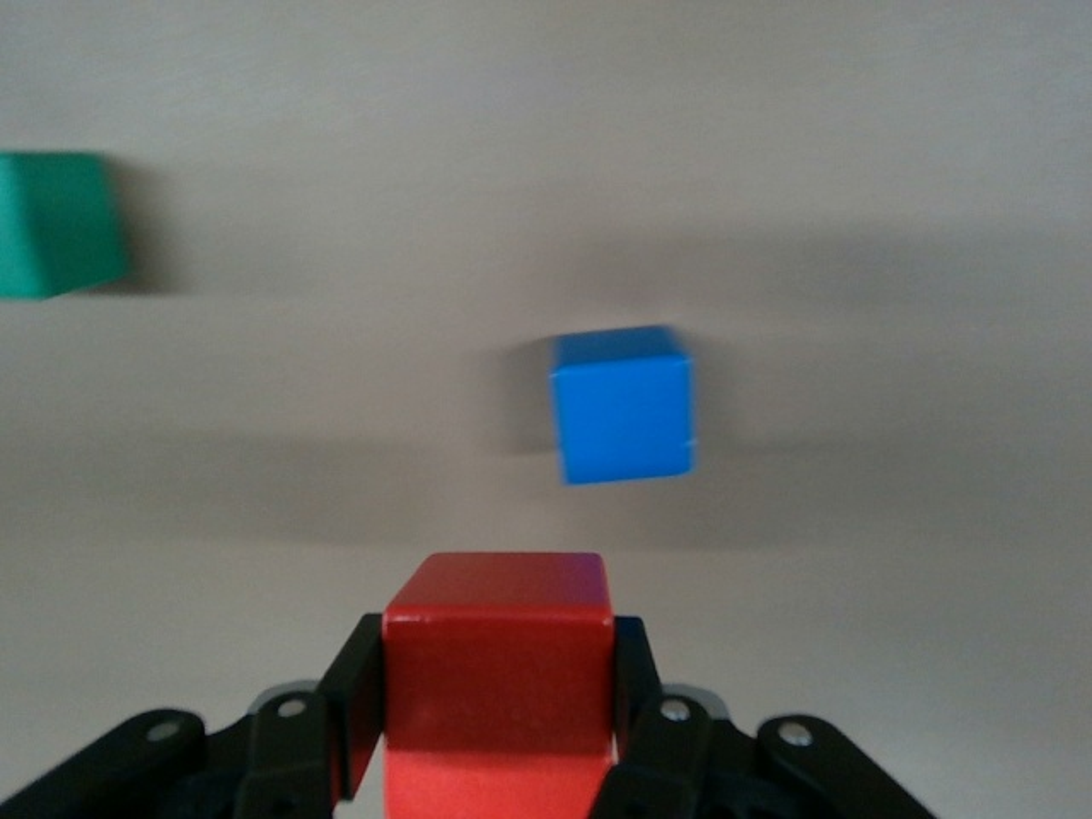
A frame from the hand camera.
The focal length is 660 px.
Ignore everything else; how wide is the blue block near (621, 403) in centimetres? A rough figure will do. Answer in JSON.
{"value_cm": 5}
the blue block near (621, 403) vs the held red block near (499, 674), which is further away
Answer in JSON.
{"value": "blue block"}
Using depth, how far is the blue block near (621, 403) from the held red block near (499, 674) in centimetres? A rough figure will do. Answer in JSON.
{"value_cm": 13}
